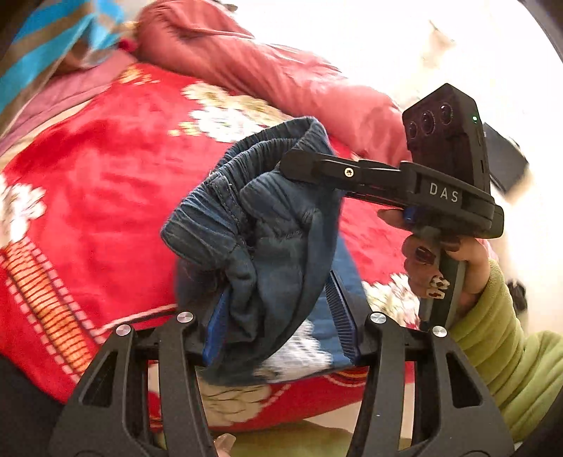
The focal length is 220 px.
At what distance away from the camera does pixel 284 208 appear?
0.114m

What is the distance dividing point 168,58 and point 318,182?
697 mm

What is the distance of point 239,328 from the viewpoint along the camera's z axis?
0.108 m

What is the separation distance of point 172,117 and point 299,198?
13.72 inches

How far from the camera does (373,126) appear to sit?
2.362 feet

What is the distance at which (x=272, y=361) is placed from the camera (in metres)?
0.137

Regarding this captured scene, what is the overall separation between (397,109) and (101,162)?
3.239 ft

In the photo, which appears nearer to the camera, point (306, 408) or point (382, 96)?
point (306, 408)

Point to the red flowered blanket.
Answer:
(88, 197)

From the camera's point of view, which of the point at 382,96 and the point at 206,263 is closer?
the point at 206,263

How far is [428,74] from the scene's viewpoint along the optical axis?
2.172 meters

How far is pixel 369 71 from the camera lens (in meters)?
2.290

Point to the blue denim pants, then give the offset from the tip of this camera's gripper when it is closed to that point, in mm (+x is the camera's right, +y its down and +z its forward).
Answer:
(267,225), offset (-7, -34, -16)

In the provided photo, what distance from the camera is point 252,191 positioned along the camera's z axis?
0.359 feet

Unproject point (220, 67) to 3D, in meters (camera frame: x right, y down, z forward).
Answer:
(-0.189, -0.486, 0.523)

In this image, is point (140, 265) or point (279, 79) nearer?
point (140, 265)

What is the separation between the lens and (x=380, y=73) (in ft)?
7.511

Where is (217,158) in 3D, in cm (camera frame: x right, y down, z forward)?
(-9.8, -10.3, 31.6)

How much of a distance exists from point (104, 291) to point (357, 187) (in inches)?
7.69
